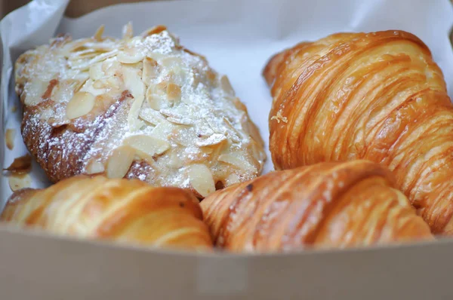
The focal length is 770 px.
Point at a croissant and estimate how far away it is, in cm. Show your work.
Location: (135, 114)
Endpoints: (17, 82), (262, 145)
Size in pixels = √((262 - 17)² + (145 - 82)²) = 253 px
Real size ≈ 12.5 cm
Distance = focal length · real size / size in pixels = 770 · 12.5 / 253 = 38.0 cm
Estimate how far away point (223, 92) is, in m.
0.419
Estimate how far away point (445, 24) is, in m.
0.440
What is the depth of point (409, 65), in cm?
37.5
